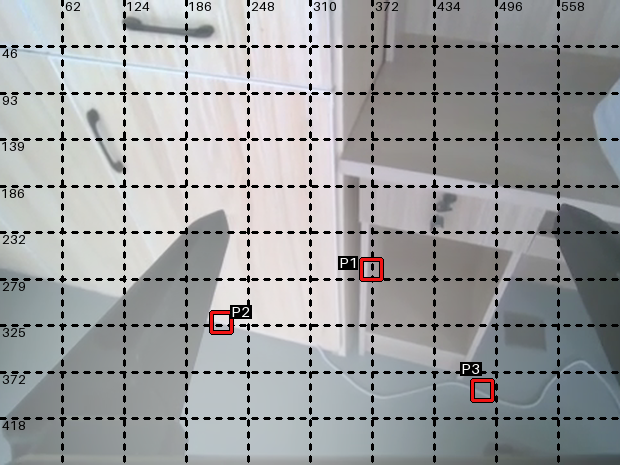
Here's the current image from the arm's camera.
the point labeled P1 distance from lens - 0.837 m
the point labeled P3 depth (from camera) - 0.946 m
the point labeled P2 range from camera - 1.022 m
